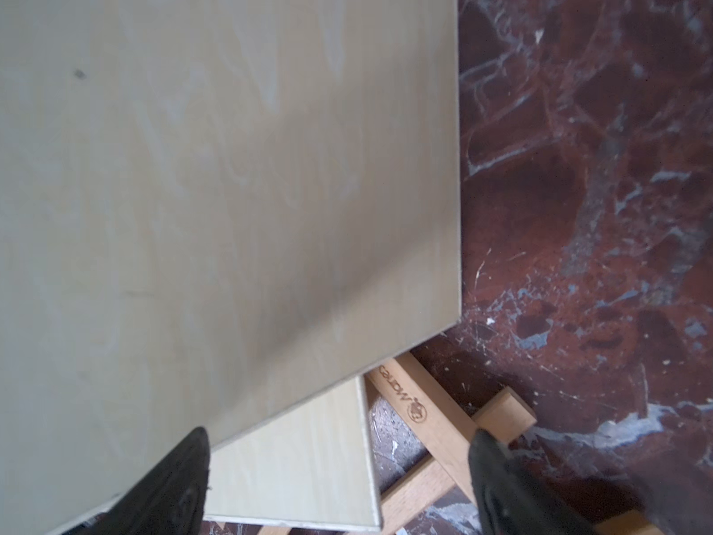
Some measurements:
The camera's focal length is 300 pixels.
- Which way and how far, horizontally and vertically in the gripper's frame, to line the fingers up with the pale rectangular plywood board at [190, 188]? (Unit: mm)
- Shift 50 mm to the left and 65 mm up.
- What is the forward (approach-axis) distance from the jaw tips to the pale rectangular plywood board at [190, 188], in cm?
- That'd be 3.9 cm.
